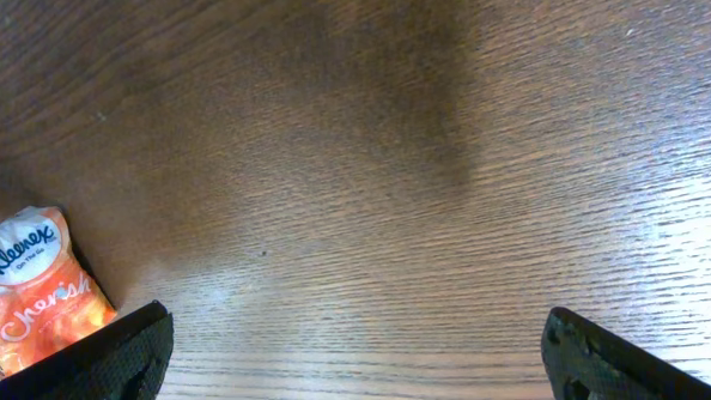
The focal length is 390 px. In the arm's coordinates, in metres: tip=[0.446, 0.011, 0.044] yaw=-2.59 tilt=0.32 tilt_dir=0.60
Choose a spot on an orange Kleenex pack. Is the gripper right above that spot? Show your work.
Orange Kleenex pack: pixel (36, 292)
Spot straight below the gripper: (400, 224)
Offset right in the picture ≈ -0.167 m
Offset up in the picture ≈ -0.054 m
Picture right, in the arm's axes = (cos(yaw), sin(yaw)) = (cos(-2.59), sin(-2.59)) = (-0.852, -0.524)
Picture up, in the arm's axes = (-sin(yaw), cos(yaw)) = (0.524, -0.852)
Move = offset right × picture right + offset up × picture up = -0.167 × (-0.852, -0.524) + (-0.054) × (0.524, -0.852) = (0.114, 0.134) m
Goal = tip + move = (0.446, 0.011) + (0.114, 0.134) = (0.560, 0.145) m
Distance to move = √(0.114² + 0.134²) = 0.176 m
Lined up (within 0.02 m)? 0.176 ≥ 0.02, so no
